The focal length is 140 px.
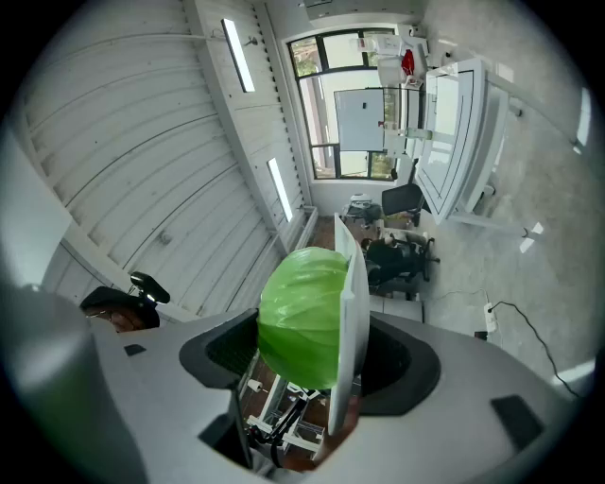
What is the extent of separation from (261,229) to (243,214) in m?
0.544

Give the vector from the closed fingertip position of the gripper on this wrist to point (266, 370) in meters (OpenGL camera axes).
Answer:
(-0.721, -2.432, -2.096)

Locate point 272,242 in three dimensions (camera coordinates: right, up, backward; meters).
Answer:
(-0.570, 0.015, -2.619)

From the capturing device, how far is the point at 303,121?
2.850 meters

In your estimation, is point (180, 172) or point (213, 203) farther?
point (213, 203)

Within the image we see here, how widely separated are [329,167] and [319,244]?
7.051 feet

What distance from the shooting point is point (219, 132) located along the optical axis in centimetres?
140.0

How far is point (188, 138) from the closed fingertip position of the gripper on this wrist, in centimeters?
196.1

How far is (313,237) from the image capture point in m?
4.036

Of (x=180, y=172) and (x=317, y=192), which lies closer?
(x=180, y=172)

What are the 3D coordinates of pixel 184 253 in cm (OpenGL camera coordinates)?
(-132.4, -11.8, -132.6)

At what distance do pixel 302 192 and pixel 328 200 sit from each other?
2.622 feet

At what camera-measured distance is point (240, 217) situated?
206.0 cm

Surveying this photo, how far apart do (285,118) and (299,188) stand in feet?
5.947

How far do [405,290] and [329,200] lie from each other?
3.050m

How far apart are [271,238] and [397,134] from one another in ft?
9.984

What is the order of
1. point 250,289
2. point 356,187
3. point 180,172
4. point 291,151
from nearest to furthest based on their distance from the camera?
point 180,172
point 250,289
point 291,151
point 356,187

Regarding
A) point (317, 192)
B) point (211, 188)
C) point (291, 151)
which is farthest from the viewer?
point (317, 192)

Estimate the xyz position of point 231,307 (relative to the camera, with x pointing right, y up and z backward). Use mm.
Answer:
(-1155, -1032, -2031)

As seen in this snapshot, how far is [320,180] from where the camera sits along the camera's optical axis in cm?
387.5

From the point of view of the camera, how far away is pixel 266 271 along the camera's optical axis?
2881mm

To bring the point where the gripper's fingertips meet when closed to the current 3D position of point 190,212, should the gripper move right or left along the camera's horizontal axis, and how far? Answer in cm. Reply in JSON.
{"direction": "left", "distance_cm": 124.3}

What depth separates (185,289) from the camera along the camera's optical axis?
4.459 ft

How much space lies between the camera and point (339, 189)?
3.728 m

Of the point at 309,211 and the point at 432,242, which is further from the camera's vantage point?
the point at 309,211

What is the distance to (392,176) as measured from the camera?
116.04 inches

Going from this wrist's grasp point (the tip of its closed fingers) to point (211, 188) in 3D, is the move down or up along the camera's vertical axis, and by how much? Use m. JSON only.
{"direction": "up", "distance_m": 0.725}
